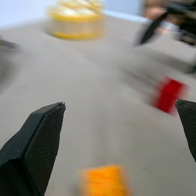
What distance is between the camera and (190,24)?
20.5cm

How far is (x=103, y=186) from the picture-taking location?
4.94 inches

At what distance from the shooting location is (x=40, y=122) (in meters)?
0.072

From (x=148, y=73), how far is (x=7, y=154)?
30.6 cm

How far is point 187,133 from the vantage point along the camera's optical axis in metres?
0.087

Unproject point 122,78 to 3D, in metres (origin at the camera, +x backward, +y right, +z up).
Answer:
(-0.312, 0.048, 0.038)

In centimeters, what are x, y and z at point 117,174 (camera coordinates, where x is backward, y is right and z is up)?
(-13.2, 1.6, -6.3)

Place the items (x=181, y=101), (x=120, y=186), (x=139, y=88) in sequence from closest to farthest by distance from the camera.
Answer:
1. (x=181, y=101)
2. (x=120, y=186)
3. (x=139, y=88)

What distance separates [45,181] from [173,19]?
0.243m

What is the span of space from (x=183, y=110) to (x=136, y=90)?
194 millimetres

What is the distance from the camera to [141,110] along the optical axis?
24.3 cm

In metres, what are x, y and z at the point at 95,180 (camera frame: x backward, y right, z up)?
(-0.128, -0.002, -0.066)

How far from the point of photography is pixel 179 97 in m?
0.218

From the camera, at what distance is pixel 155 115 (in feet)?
0.766

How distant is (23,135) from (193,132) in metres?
0.081

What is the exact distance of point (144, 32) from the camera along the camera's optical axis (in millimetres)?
245

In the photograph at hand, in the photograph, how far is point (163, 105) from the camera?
0.233 m

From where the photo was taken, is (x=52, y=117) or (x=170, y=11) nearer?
(x=52, y=117)

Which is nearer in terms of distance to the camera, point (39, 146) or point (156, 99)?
point (39, 146)

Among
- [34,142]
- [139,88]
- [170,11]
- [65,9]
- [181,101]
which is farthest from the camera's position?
[65,9]

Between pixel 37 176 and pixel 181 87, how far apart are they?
0.736 feet

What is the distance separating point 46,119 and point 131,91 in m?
0.222

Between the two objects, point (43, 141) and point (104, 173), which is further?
point (104, 173)
